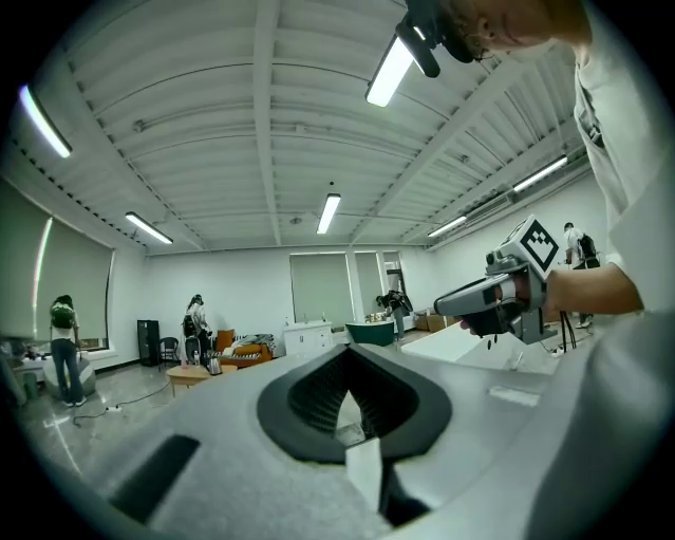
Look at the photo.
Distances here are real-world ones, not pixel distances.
Question: Please estimate how far the spot at pixel 408,213 lies from the spot at pixel 373,161. Roughly is fine.
Answer: distance from the spot at pixel 408,213 to the spot at pixel 373,161 is roughly 1.9 meters

Question: How far does the spot at pixel 408,213 lie from the point of view of this shot? Roughly is fine.
Answer: Along the camera's viewing axis, the spot at pixel 408,213 is 3.5 meters out.

Question: Let me check the distance from the spot at pixel 297,254 to the spot at pixel 405,280. Roughly is fine.
Answer: The direct distance between the spot at pixel 297,254 and the spot at pixel 405,280 works out to 3.4 meters.

Question: In this picture, how far from the camera is the spot at pixel 323,197? Roughly is fine.
Answer: The spot at pixel 323,197 appears at a camera distance of 2.6 meters.

Question: Can you estimate how far the spot at pixel 313,173 is from the spot at pixel 389,262? Roughly is fine.
Answer: The spot at pixel 389,262 and the spot at pixel 313,173 sit about 3.8 meters from each other.

Question: what is distance of the spot at pixel 373,161 to the camera
Roughly is fine.
Answer: In this image, the depth of the spot at pixel 373,161 is roughly 1.9 meters.

Question: Which is closest to the camera between the spot at pixel 297,254 and the spot at pixel 313,173?
Answer: Looking at the spot at pixel 297,254 and the spot at pixel 313,173, the camera sits closer to the spot at pixel 313,173.

Question: Give me the depth of the spot at pixel 389,262. Roughly is fine.
Answer: As far as I can tell, the spot at pixel 389,262 is 5.1 meters from the camera.

